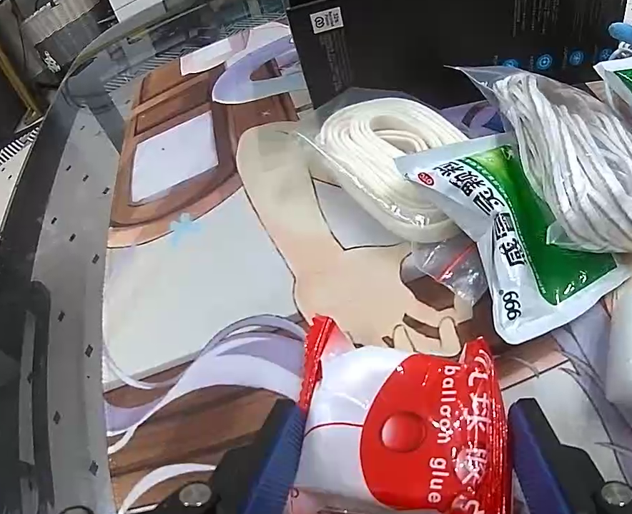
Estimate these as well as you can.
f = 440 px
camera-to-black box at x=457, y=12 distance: 17.1 centimetres
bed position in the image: bed not visible
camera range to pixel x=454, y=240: 15.5 centimetres
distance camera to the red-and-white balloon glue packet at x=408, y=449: 10.1 centimetres
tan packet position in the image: can't see any tan packet
